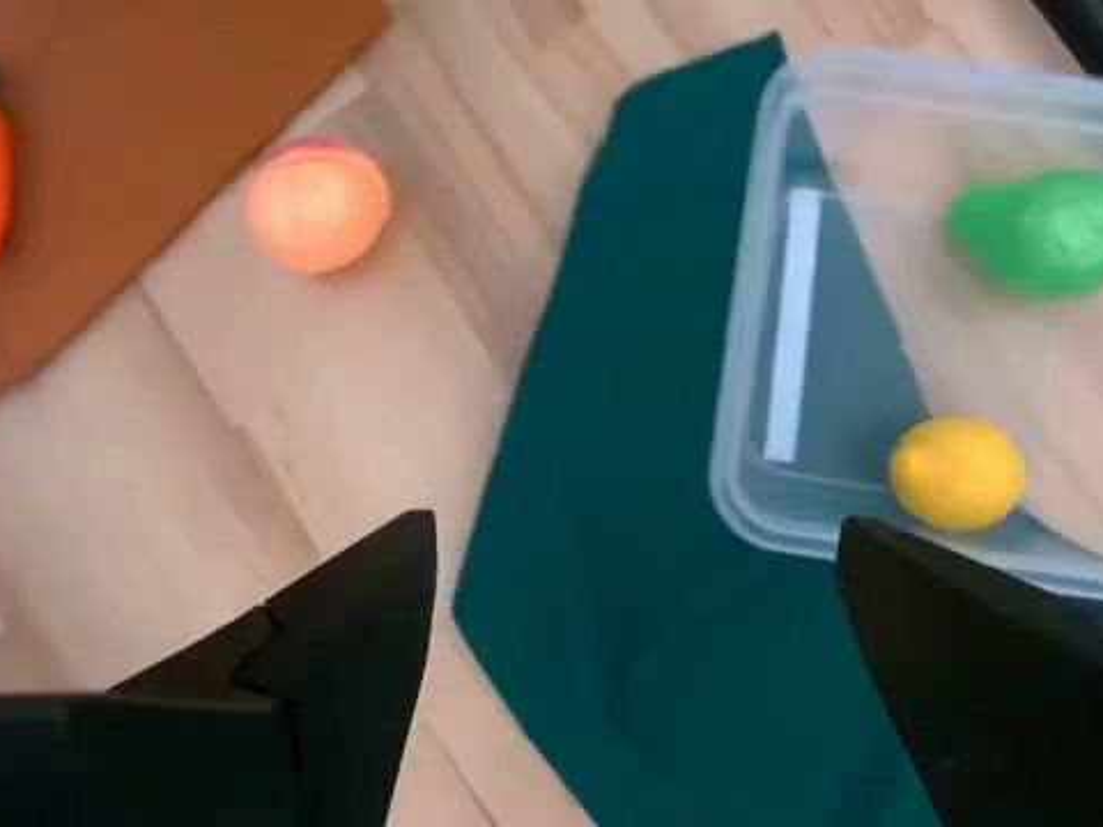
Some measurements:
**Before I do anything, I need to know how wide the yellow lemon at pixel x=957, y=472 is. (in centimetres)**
4.6 cm.

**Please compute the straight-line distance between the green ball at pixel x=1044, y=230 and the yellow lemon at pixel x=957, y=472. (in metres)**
0.093 m.

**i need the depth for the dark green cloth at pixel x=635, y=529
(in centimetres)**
31.0 cm.

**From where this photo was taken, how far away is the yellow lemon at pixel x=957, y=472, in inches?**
10.5 in.

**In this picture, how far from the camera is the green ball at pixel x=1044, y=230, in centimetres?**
26.7 cm.

